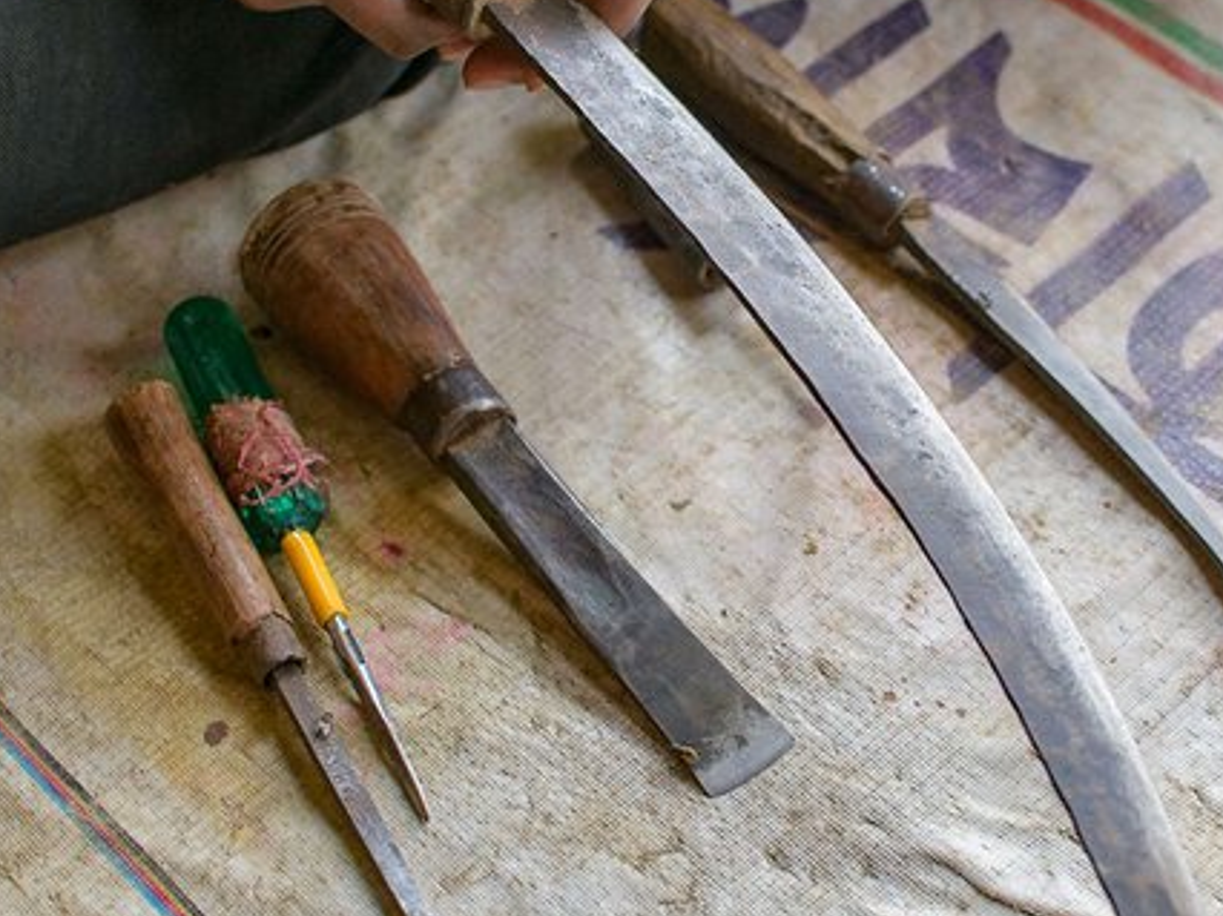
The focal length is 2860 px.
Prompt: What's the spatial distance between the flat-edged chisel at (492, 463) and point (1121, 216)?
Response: About 23.8 centimetres

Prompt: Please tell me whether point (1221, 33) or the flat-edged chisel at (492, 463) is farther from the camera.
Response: Point (1221, 33)

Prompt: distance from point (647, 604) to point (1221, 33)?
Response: About 32.0 centimetres

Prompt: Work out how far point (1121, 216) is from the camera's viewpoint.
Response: About 97.4 centimetres

